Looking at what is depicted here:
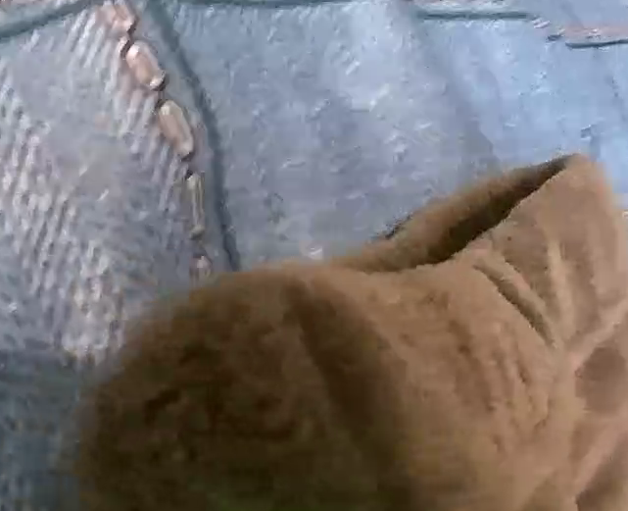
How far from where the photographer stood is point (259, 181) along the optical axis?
137 millimetres

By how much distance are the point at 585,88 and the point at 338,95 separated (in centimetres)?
24.4

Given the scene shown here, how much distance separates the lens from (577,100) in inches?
12.53

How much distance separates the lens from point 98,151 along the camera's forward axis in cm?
10.8

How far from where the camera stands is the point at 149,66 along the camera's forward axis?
0.406 ft

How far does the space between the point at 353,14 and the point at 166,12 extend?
7.1 cm

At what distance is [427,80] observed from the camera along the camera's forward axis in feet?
0.66

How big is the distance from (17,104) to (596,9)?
1.463 feet

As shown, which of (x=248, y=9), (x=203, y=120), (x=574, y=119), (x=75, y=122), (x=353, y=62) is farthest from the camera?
(x=574, y=119)

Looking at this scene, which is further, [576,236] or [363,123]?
[363,123]

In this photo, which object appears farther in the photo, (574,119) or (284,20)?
(574,119)

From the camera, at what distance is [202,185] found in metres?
0.12

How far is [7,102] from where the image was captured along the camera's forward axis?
0.323 ft

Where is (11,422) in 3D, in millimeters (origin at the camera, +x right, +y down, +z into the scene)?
(-49, 23, 83)

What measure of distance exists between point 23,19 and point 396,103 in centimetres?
11.6

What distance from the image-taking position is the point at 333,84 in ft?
0.55

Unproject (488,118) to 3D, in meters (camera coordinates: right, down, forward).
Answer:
(0.065, -0.055, 0.223)

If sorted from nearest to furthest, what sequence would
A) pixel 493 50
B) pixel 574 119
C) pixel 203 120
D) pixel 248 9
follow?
pixel 203 120 < pixel 248 9 < pixel 493 50 < pixel 574 119

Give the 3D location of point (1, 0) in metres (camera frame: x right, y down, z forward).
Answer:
(-0.066, -0.053, 0.103)

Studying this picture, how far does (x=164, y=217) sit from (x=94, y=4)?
0.172 ft

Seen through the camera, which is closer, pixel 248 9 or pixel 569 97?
pixel 248 9

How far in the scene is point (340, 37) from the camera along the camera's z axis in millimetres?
175

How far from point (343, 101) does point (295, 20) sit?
1.11 inches
